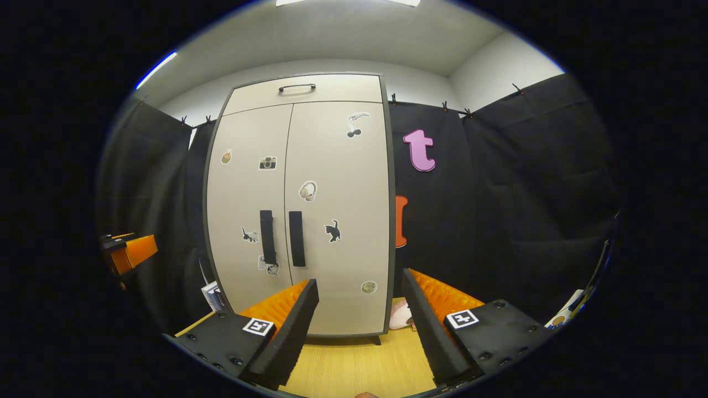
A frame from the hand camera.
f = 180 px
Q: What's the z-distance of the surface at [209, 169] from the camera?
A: Roughly 40.3cm.
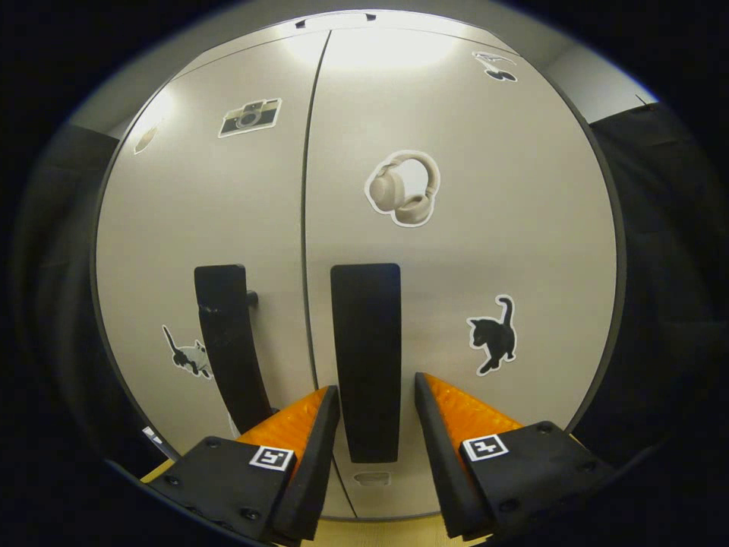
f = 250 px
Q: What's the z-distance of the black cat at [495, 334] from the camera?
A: Roughly 14.9cm.
